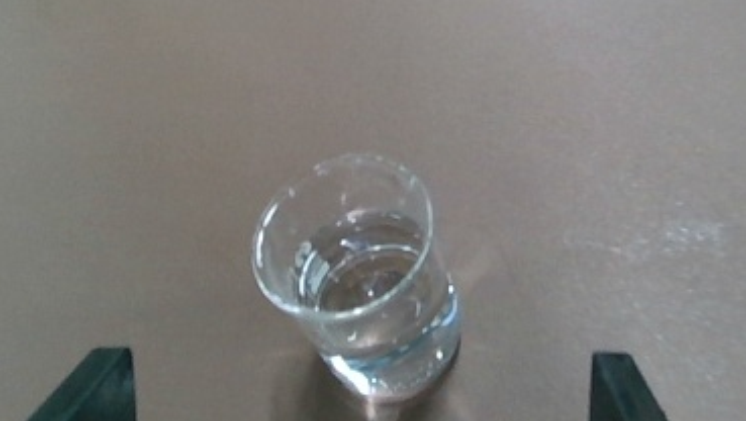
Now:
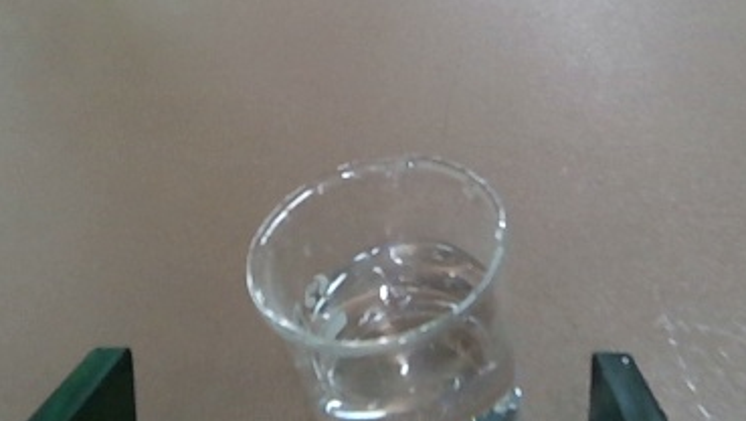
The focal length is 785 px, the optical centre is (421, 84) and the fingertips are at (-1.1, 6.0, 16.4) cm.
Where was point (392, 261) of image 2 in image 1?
[356, 225]
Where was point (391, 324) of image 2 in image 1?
[358, 266]
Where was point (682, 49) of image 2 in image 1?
out of view
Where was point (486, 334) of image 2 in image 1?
[433, 274]
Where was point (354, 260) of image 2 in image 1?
[329, 226]
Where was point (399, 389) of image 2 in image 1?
[370, 319]
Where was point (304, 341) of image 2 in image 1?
[300, 314]
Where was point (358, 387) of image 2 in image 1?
[342, 329]
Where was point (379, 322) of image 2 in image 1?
[350, 265]
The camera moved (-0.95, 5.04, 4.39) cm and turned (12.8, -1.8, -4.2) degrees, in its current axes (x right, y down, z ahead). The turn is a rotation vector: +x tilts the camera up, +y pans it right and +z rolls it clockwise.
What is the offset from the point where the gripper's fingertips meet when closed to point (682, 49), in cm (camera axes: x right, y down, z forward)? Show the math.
Match in image 1: out of view, so can't triangulate
Depth ≈ 28.2 cm
Right of the camera = (x - centre x) × depth / focal length = (682 - 421) × 28.2 / 785 = 9.4 cm
Down from the camera = (y - centre y) × depth / focal length = (49 - 84) × 28.2 / 785 = -1.3 cm
Offset = (right, down, depth) - fingertips = (9.4, -1.3, 28.2) - (-1.1, 6.0, 16.4) = (10.5, -7.3, 11.8) cm
Would the fingertips close on that exact spot? no
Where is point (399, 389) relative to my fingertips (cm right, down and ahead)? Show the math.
Match in image 1: (370, 319)
Lens distortion: small
Without the rotation = (370, 319) rotated by (-12.8, 1.8, 4.2) degrees = (365, 523)
Parallax in y = 523 - 389 = 134 px
Pixels from centre = 523 - 84 = 439 px
Depth = (focal length × move down - pixels from centre × move ahead) / parallax = (785 × 5.04 - 439 × 4.39) / 134 = (3956.4 - 1927.21) / 134 = 2029.19 / 134 = 15.1 cm
Right of the camera = (x - centre x) × depth / focal length = (399 - 421) × 15.1 / 785 = -0.4 cm
Down from the camera = (y - centre y) × depth / focal length = (389 - 84) × 15.1 / 785 = 5.9 cm
Offset = (right, down, depth) - fingertips = (-0.4, 5.9, 15.1) - (-1.1, 6.0, 16.4) = (0.7, -0.1, -1.3) cm
Would the fingertips close on that exact spot? yes
